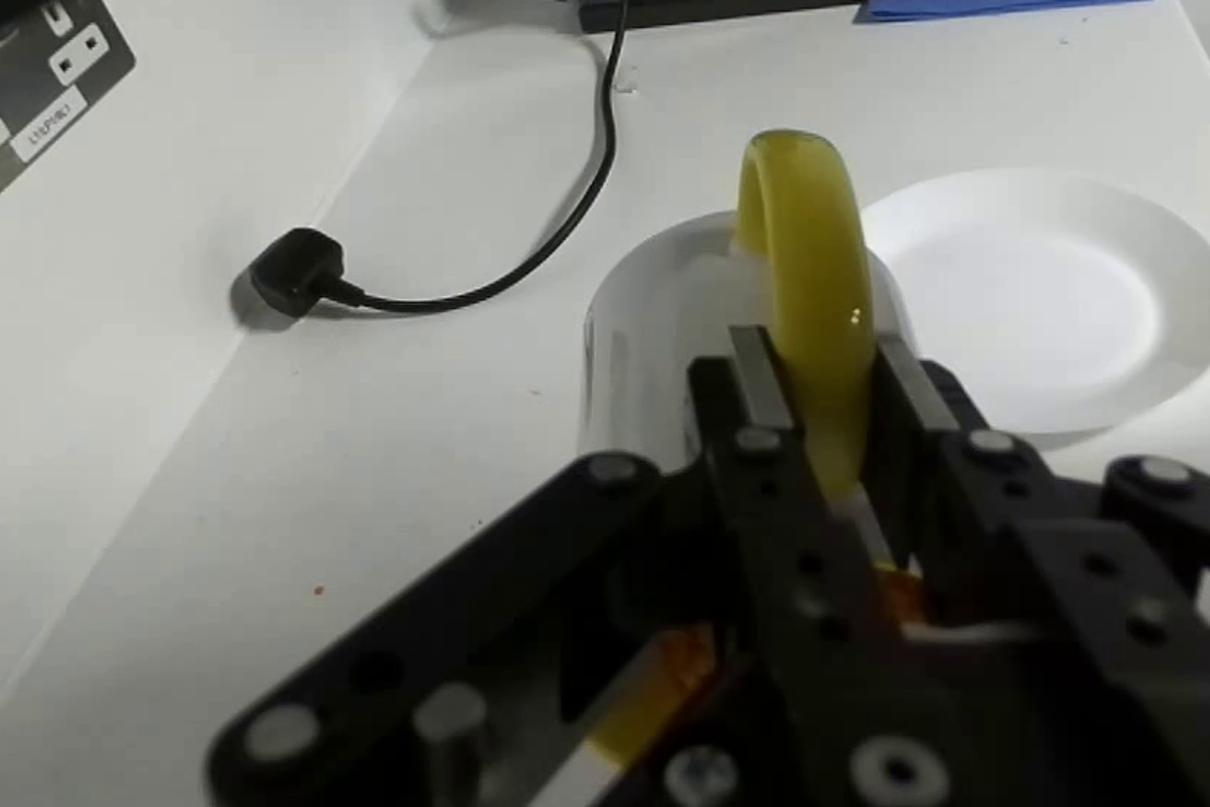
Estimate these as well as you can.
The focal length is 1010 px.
[request] If the camera panned left, would the white plate located at [1066, 289]'s distance from the centre of the view grow?
Options: yes | no
[reply] yes
[request] Which half of the frame is the worse place to drop a tool that must not touch the black plug, left or right?
Options: right | left
[reply] left
[request] If a curtain were drawn across the photo starting from the right edge, would the white plate located at [1066, 289] be hidden before the centre is?
Options: yes | no
[reply] yes
[request] Hooking the black plug and towing it leftward across the picture would take it which way, away from the centre or toward the centre?
Options: toward the centre | away from the centre
[reply] away from the centre
